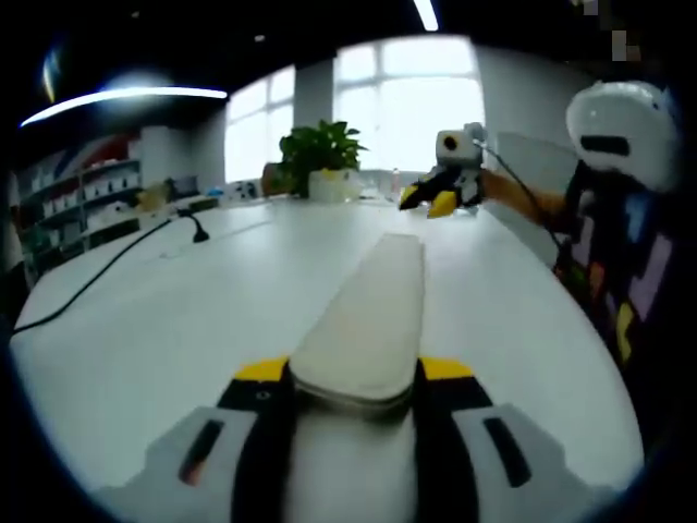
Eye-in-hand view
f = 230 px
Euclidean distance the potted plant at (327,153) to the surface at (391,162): 1.89 meters
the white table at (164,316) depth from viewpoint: 0.15 meters
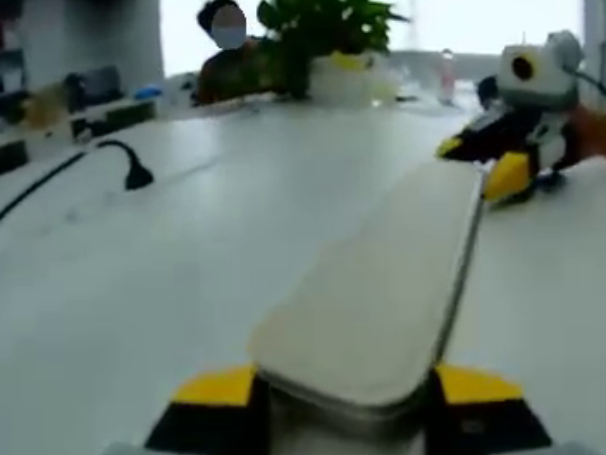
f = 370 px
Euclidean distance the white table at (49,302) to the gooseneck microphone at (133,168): 0.22 meters
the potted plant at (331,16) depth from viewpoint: 0.82 meters
